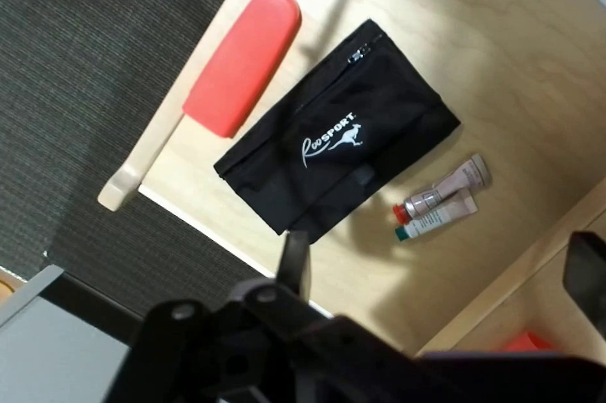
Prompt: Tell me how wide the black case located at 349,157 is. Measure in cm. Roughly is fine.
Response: 10cm wide.

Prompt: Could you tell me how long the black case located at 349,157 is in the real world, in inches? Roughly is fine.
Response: Roughly 7in.

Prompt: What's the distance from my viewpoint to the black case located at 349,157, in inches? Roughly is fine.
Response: Somewhere near 15in.

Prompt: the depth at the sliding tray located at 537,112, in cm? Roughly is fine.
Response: Roughly 36cm.

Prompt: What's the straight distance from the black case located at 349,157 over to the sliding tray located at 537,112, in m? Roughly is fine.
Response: Best guess: 0.15m.

